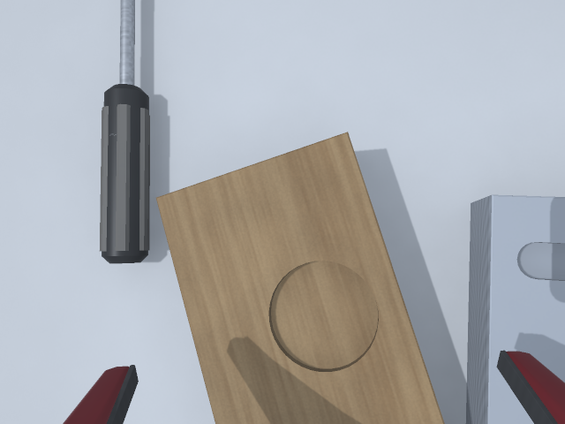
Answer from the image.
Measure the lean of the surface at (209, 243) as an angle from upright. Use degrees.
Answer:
90°
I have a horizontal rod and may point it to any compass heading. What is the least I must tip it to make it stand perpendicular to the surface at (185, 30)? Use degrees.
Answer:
90°
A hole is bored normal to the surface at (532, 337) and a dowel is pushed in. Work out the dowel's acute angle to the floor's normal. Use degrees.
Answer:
0°
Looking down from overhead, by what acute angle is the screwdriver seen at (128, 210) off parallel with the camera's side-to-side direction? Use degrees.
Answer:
89°
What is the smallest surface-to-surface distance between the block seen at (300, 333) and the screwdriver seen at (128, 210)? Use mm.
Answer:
14 mm
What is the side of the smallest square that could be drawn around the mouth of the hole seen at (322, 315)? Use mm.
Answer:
36 mm
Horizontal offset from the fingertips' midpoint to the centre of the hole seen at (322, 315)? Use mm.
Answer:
8 mm
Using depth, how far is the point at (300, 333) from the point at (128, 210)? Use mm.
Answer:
84 mm
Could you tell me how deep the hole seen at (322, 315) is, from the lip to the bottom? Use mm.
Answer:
4 mm
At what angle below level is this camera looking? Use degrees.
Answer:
79°
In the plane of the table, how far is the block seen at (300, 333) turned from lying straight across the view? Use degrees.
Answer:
73°
